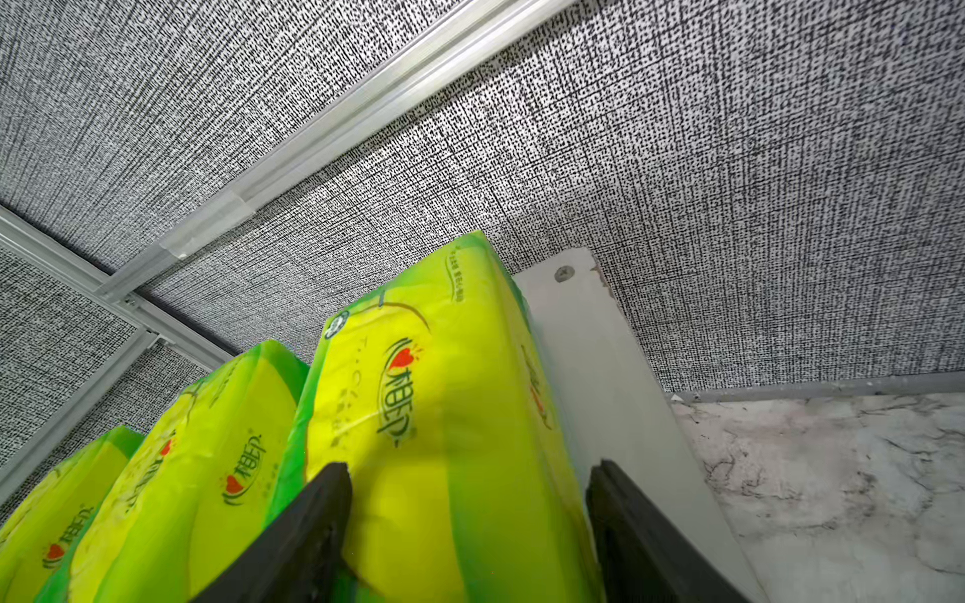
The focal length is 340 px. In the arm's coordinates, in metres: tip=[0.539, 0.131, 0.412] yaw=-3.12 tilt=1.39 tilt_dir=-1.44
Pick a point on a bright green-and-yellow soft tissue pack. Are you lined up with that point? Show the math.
Bright green-and-yellow soft tissue pack: pixel (418, 376)
Where the gripper would land if lowered straight down: (471, 485)
Error right in the image ≈ -0.007 m
Error up in the image ≈ 0.023 m
Image right, in the arm's axes = (cos(yaw), sin(yaw)) = (cos(-3.12), sin(-3.12)) = (-1.000, -0.022)
Image up, in the arm's axes = (-sin(yaw), cos(yaw)) = (0.022, -1.000)
Move = error right · image right + error up · image up = -0.007 · (-1.000, -0.022) + 0.023 · (0.022, -1.000) = (0.008, -0.023) m
Goal = tip + move = (0.539, 0.131) + (0.008, -0.023) = (0.547, 0.108) m
Distance to move = √(0.008² + (-0.023)²) = 0.024 m
Lined up (within 0.02 m)? 0.024 ≥ 0.02, so no
